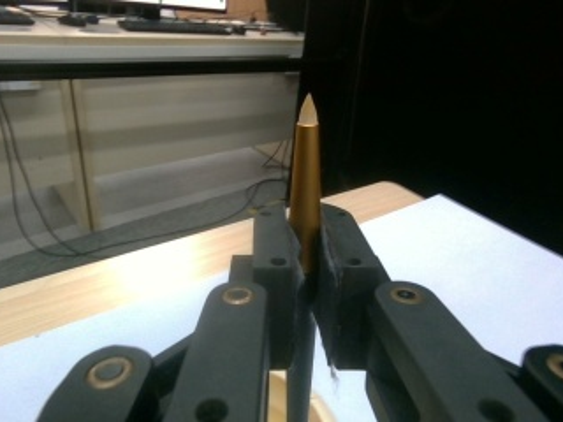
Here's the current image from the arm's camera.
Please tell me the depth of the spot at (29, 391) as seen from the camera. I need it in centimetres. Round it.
27 cm.

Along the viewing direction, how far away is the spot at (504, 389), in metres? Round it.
About 0.05 m.

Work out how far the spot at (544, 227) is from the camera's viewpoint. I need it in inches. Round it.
Close to 42 in.

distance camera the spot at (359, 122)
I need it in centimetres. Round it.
The depth is 153 cm.

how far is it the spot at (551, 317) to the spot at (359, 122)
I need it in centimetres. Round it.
~120 cm

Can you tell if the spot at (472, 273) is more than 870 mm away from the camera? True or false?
false

